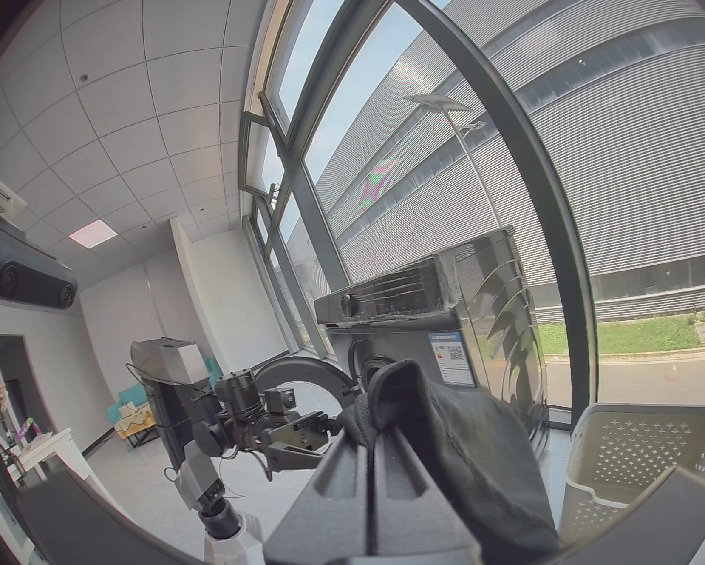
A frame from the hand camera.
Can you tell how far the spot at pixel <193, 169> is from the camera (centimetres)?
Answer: The depth is 244.6 cm.
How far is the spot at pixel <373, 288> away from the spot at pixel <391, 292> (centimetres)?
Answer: 6.1 cm
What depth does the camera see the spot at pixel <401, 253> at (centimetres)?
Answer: Somewhere near 114.0 cm.
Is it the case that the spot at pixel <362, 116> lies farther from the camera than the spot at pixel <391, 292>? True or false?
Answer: True.
